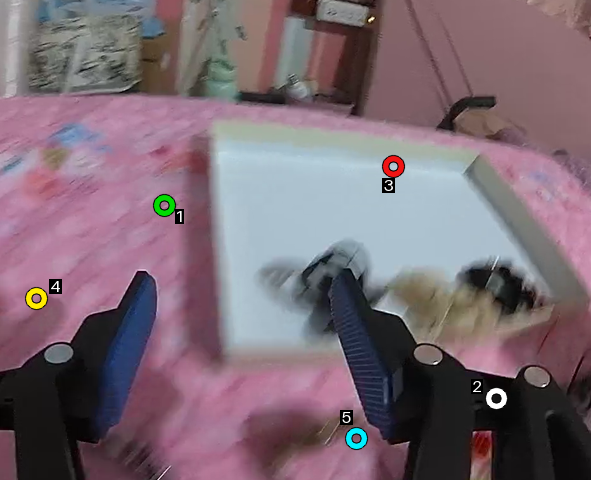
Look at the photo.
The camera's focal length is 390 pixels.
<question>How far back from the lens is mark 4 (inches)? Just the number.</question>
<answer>7.9</answer>
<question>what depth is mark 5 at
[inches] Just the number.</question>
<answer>7.8</answer>
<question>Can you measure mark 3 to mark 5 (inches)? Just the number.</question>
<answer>11.9</answer>
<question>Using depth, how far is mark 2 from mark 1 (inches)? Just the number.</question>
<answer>10.8</answer>
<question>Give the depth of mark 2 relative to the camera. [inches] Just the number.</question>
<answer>2.9</answer>
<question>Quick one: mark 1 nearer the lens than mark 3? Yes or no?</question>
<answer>yes</answer>
